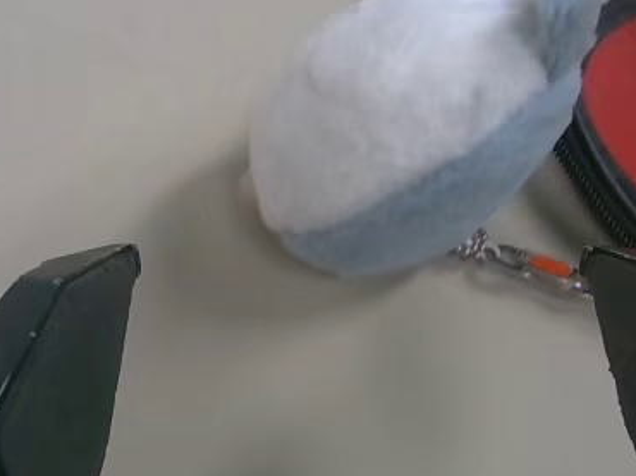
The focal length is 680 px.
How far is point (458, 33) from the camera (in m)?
0.141
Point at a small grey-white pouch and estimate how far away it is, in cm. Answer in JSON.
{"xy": [420, 129], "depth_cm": 13.8}
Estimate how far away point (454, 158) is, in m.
0.139
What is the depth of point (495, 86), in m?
0.136
